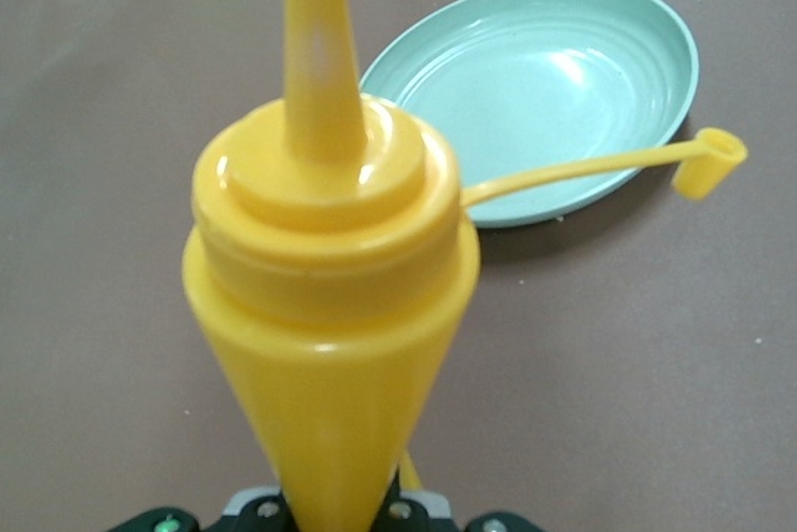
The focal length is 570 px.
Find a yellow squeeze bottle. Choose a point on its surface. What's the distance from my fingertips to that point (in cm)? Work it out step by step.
Where the fingertips would meet: at (351, 469), depth ≈ 16.4 cm
Yellow squeeze bottle: at (332, 252), depth ≈ 7.1 cm
Forward = object depth - fingertip depth = 7.1 - 16.4 = -9.3 cm
Right of the fingertips ≈ 0.4 cm
Down from the fingertips ≈ -6.1 cm
Total distance = sqrt(forward^2 + right^2 + down^2) = sqrt((-9.3)^2 + 0.4^2 + (-6.1)^2) = 11.1 cm
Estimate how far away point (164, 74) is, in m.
0.520
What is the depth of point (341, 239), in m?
0.072
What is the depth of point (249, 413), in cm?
9.3
